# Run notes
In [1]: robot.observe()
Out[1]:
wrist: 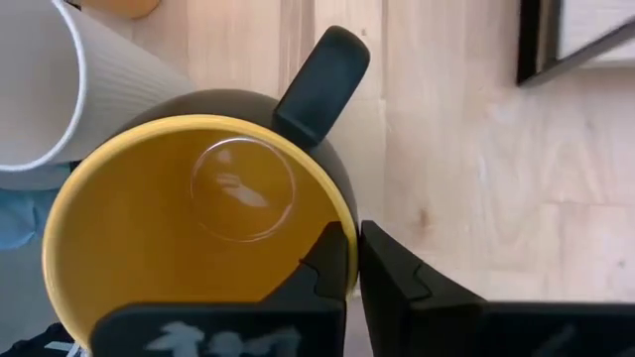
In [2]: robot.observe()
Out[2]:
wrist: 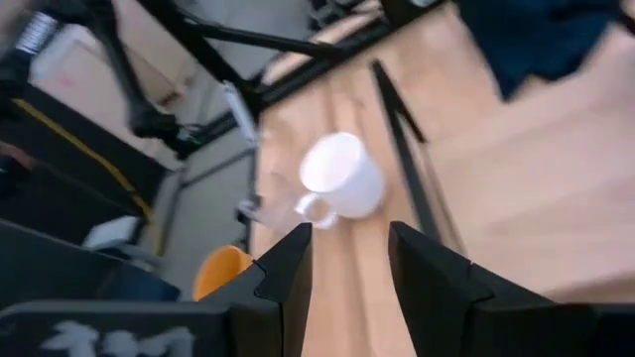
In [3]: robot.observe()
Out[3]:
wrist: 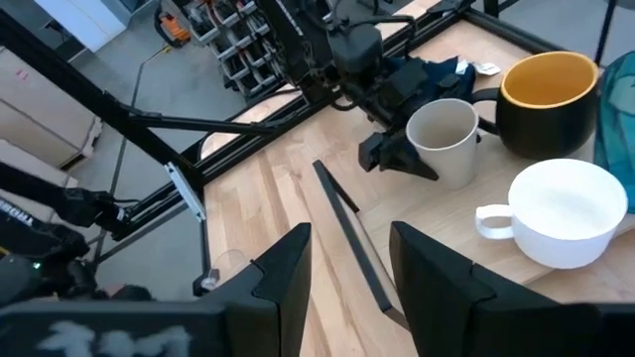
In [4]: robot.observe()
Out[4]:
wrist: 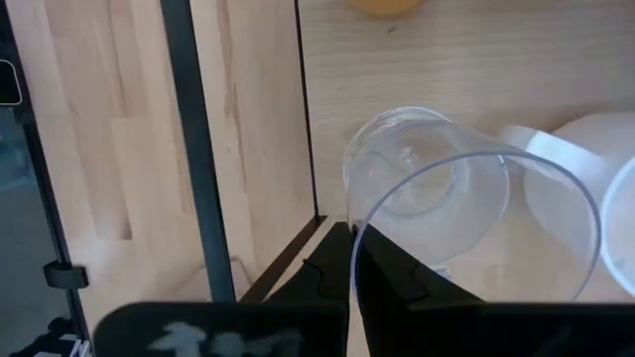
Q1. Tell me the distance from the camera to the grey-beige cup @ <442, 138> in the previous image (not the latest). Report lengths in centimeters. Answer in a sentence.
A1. Measured from the camera, the grey-beige cup @ <442, 138> in the previous image (not the latest) is 43.2 cm away.

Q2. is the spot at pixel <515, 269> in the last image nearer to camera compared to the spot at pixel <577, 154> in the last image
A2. No.

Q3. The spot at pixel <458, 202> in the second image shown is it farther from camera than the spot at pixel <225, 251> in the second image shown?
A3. No.

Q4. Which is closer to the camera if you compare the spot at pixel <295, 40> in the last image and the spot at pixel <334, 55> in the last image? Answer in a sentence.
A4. Between the spot at pixel <295, 40> in the last image and the spot at pixel <334, 55> in the last image, the one more in the foreground is the spot at pixel <334, 55> in the last image.

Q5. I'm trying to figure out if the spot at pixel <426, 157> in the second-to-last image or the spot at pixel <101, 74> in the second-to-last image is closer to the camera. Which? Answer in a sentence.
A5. From the camera's viewpoint, the closer of the spot at pixel <426, 157> in the second-to-last image and the spot at pixel <101, 74> in the second-to-last image is the spot at pixel <426, 157> in the second-to-last image.

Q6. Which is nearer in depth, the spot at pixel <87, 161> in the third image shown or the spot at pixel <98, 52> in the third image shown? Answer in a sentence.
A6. Of the two, the spot at pixel <87, 161> in the third image shown and the spot at pixel <98, 52> in the third image shown, the one nearest the camera is the spot at pixel <87, 161> in the third image shown.

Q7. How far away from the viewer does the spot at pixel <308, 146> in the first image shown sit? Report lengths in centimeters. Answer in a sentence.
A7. The spot at pixel <308, 146> in the first image shown sits 9.5 cm from the camera.

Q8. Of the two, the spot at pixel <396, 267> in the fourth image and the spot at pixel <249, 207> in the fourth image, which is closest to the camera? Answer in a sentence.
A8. The spot at pixel <396, 267> in the fourth image and the spot at pixel <249, 207> in the fourth image differ in depth, and the closer of them is the spot at pixel <396, 267> in the fourth image.

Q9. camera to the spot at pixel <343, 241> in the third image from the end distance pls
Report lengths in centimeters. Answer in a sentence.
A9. The camera depth at the spot at pixel <343, 241> in the third image from the end is 43.2 cm.

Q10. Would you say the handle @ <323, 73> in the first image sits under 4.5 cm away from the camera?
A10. No.

